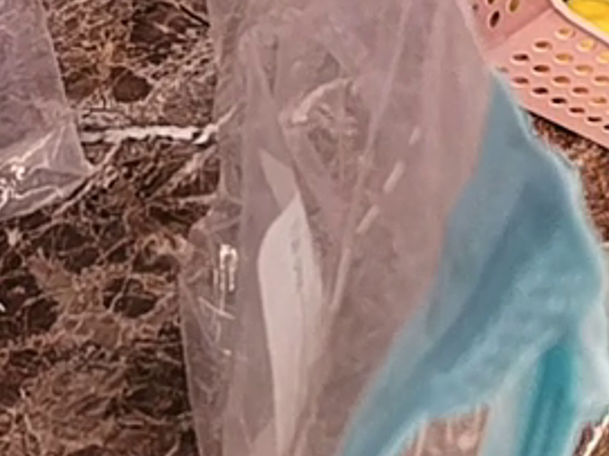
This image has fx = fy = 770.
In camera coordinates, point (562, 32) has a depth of 340 mm.
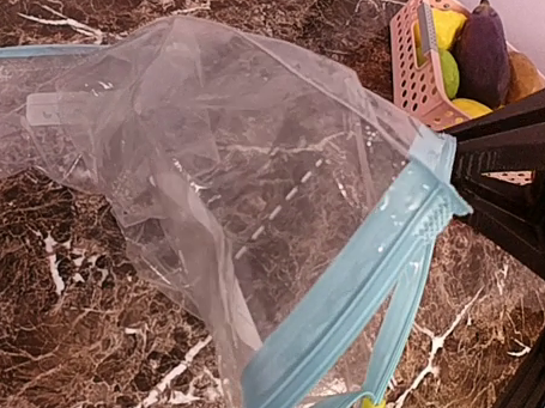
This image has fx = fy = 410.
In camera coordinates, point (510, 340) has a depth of 408 mm.
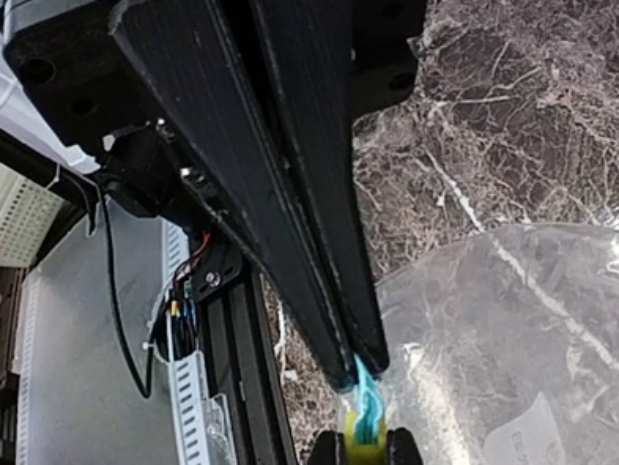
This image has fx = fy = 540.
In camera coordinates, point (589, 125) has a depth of 321 mm.
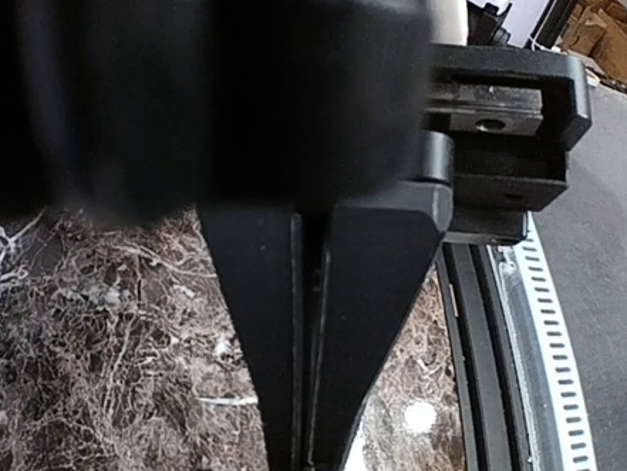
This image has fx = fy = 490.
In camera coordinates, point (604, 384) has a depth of 365 mm.
